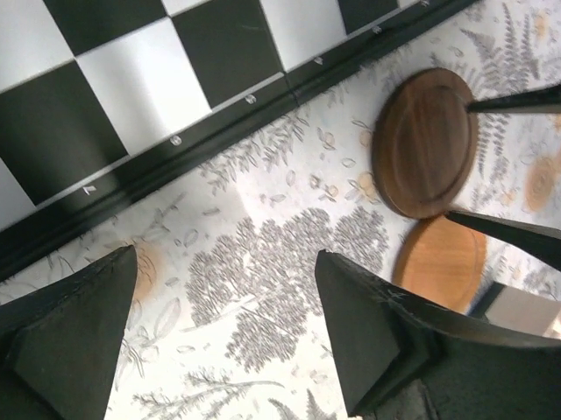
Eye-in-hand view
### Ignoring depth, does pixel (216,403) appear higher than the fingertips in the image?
No.

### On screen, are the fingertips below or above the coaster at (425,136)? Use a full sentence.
The fingertips appear below the coaster at (425,136) in the shot.

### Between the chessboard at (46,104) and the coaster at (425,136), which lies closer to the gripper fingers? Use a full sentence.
Measured against the chessboard and the coaster at (425,136), the gripper tips sit closer to the chessboard.

